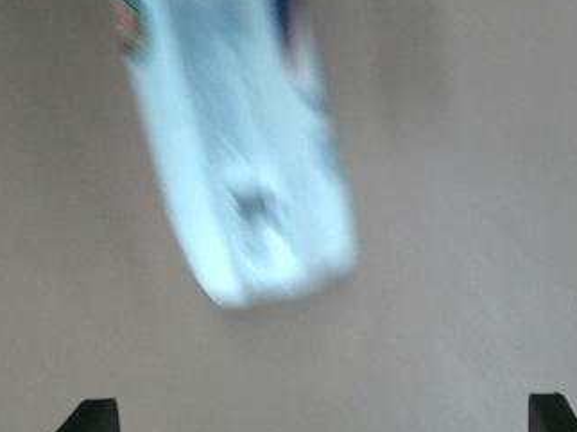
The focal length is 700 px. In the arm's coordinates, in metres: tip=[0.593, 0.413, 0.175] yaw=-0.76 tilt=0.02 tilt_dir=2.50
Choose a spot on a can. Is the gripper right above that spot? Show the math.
Can: at (214, 34)
Where the gripper would land: (352, 237)
Offset right in the picture ≈ -0.048 m
Offset up in the picture ≈ 0.094 m
Picture right, in the arm's axes = (cos(yaw), sin(yaw)) = (cos(-0.76), sin(-0.76)) = (0.725, -0.689)
Picture up, in the arm's axes = (-sin(yaw), cos(yaw)) = (0.689, 0.725)
Move = offset right × picture right + offset up × picture up = -0.048 × (0.725, -0.689) + 0.094 × (0.689, 0.725) = (0.030, 0.101) m
New position = tip + move = (0.593, 0.413) + (0.030, 0.101) = (0.623, 0.514) m
Length of the move = √(0.030² + 0.101²) = 0.105 m
Lined up (within 0.02 m)? 0.105 ≥ 0.02, so no
